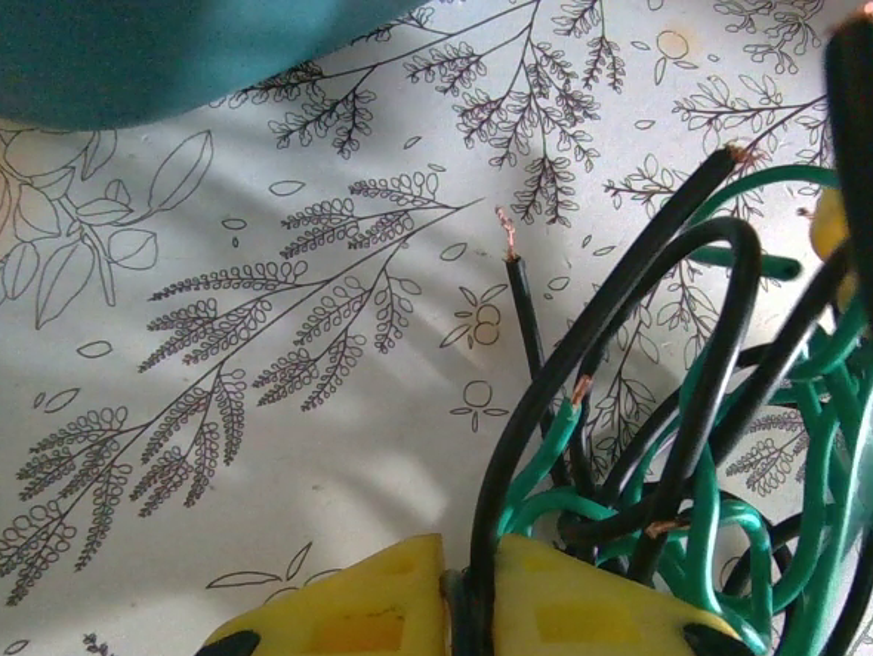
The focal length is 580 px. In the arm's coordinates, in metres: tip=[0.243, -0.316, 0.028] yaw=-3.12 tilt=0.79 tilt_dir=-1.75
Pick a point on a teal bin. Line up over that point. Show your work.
Teal bin: pixel (150, 40)
Spot straight below the gripper: (470, 567)
Offset right in the image ≈ -0.054 m
Offset up in the image ≈ 0.081 m
Image right, in the arm's axes = (cos(yaw), sin(yaw)) = (cos(-3.12), sin(-3.12)) = (-1.000, -0.022)
Image up, in the arm's axes = (-sin(yaw), cos(yaw)) = (0.022, -1.000)
Move = offset right × image right + offset up × image up = -0.054 × (-1.000, -0.022) + 0.081 × (0.022, -1.000) = (0.056, -0.080) m
New position = tip + move = (0.243, -0.316) + (0.056, -0.080) = (0.299, -0.396) m
Length of the move = √(0.056² + (-0.080)²) = 0.098 m
Lined up to begin with (within 0.02 m)? 0.098 ≥ 0.02, so no
